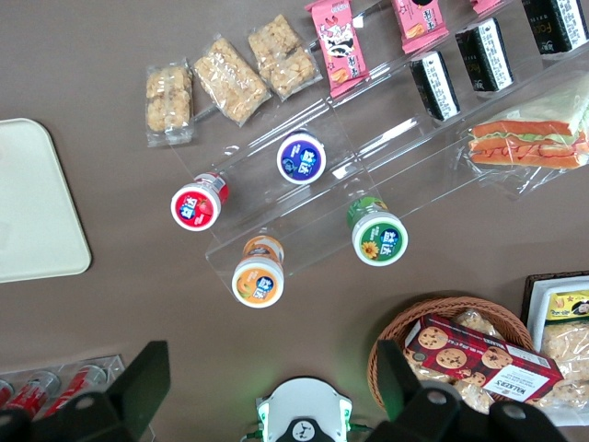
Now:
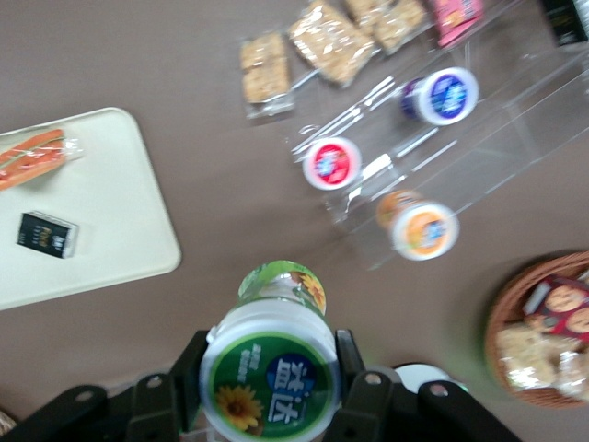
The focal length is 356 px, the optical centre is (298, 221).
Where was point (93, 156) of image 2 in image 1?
[8, 160]
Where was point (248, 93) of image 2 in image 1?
[150, 122]
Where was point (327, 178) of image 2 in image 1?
[189, 220]
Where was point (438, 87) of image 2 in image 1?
[290, 152]
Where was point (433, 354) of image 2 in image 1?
[326, 371]
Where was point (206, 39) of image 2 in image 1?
[117, 63]
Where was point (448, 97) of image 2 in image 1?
[299, 161]
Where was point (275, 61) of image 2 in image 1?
[175, 94]
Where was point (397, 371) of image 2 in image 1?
[289, 382]
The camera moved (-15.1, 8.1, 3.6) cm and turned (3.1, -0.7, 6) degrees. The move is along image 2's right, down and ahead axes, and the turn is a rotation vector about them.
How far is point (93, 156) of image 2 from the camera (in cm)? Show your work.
Match in image 1: (8, 160)
Lens distortion: small
Corrected for the turn = (8, 160) rotated by (-3.1, 0.7, -6) degrees = (13, 210)
Parallax in x = 13 - 93 = -80 px
Pixels from centre = 13 - 298 = -285 px
Depth = (focal length * move right - pixels from centre * move ahead) / parallax = (356 * (-15.1) - (-285) * 3.6) / (-80) = (-5375.6 - (-1026)) / (-80) = -4349.6 / (-80) = 54.4 cm
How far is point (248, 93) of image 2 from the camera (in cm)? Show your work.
Match in image 1: (150, 122)
Lens distortion: small
Corrected for the turn = (150, 122) rotated by (-3.1, 0.7, -6) degrees = (148, 158)
Parallax in x = 148 - 248 = -100 px
Pixels from centre = 148 - 298 = -150 px
Depth = (focal length * move right - pixels from centre * move ahead) / parallax = (356 * (-15.1) - (-150) * 3.6) / (-100) = (-5375.6 - (-540)) / (-100) = -4835.6 / (-100) = 48.4 cm
